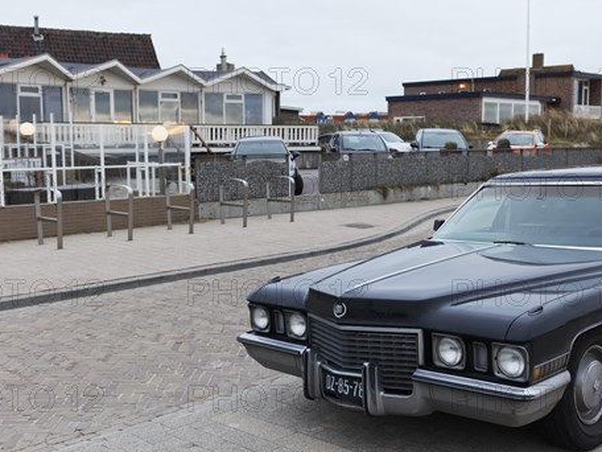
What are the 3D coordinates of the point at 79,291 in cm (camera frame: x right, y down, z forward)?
(-268, 79, 918)

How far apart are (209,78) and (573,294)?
3056cm

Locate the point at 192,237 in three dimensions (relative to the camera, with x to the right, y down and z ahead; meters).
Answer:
(-1.99, 0.20, 13.81)

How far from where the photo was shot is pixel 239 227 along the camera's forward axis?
49.6ft

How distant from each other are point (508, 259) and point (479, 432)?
1.11m

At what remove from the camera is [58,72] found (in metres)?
28.3

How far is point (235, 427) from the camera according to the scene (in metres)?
4.81

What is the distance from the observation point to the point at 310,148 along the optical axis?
32.3 m

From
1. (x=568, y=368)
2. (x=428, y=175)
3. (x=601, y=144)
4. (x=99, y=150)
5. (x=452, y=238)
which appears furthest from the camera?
(x=601, y=144)

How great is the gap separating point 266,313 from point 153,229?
34.4 ft

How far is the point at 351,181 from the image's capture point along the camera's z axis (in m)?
19.4

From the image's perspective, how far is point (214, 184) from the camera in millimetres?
16259

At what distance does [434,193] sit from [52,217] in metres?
11.7

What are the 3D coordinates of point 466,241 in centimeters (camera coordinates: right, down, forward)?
(124, 11, 562)

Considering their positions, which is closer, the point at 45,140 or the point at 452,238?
the point at 452,238

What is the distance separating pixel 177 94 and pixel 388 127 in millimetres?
13150

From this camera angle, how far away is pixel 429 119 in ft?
150

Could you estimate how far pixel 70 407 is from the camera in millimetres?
5333

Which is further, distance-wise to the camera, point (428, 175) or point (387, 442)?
point (428, 175)

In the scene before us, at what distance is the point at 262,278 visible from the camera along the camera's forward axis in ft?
34.1

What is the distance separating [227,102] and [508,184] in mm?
29194

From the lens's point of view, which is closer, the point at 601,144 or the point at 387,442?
the point at 387,442

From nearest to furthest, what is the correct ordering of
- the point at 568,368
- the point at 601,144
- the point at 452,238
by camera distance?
the point at 568,368 < the point at 452,238 < the point at 601,144
